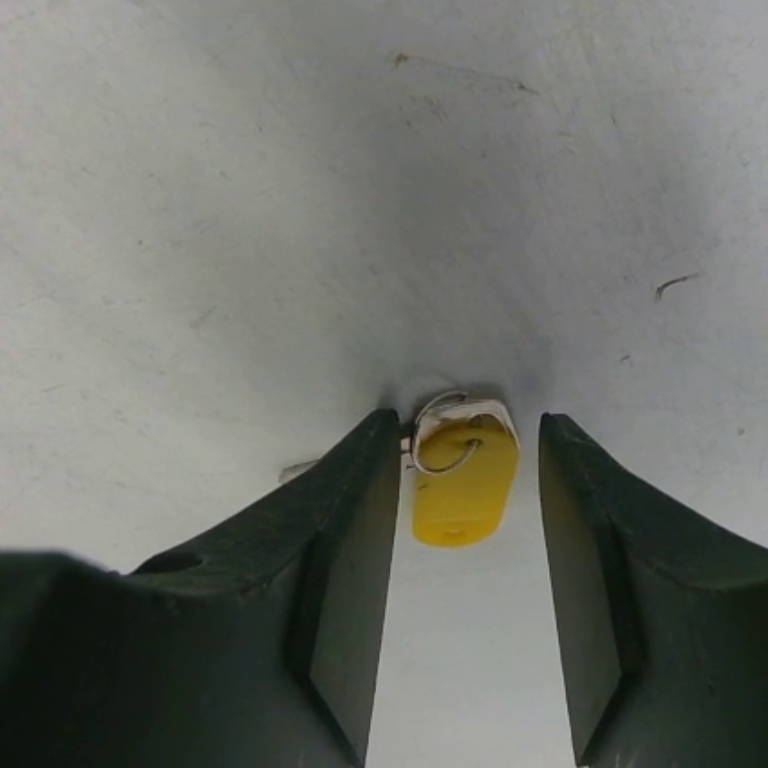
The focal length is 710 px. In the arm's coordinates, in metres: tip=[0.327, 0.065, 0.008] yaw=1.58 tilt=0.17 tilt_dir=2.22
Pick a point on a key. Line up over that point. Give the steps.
Key: pixel (459, 487)
Spot straight below the gripper: (466, 421)
Offset right in the picture: about -0.002 m
Offset up in the picture: about -0.019 m
Picture right, in the arm's axes = (cos(yaw), sin(yaw)) = (cos(1.58), sin(1.58)) = (-0.009, 1.000)
Picture up, in the arm's axes = (-sin(yaw), cos(yaw)) = (-1.000, -0.009)
Move = offset right * picture right + offset up * picture up = -0.002 * (-0.009, 1.000) + (-0.019) * (-1.000, -0.009) = (0.019, -0.002) m
Goal = tip + move = (0.327, 0.065) + (0.019, -0.002) = (0.346, 0.063) m
Distance to move = sqrt(0.019^2 + (-0.002)^2) = 0.019 m
Lined up already (within 0.02 m)? 0.019 < 0.02, so yes
